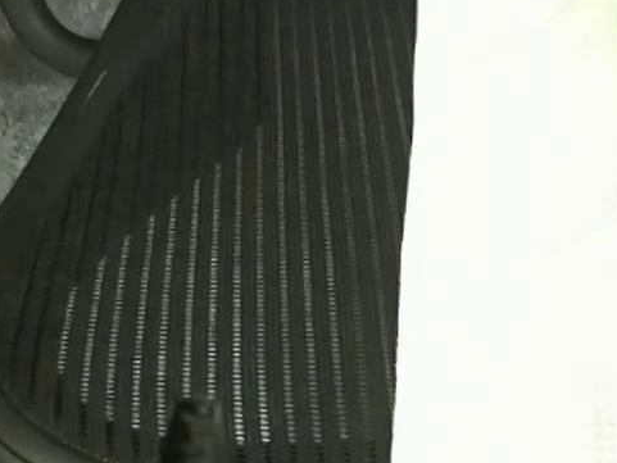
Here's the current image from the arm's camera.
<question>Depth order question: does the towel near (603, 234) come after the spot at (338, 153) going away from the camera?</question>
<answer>nope</answer>
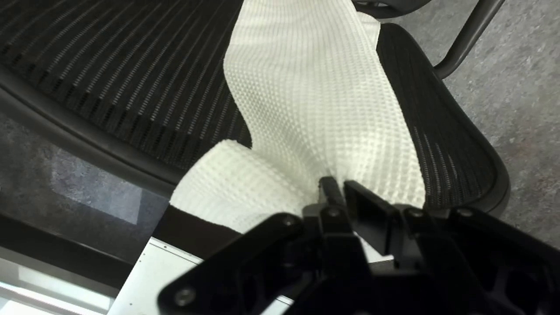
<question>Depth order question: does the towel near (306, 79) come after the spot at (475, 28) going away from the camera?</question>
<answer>nope</answer>
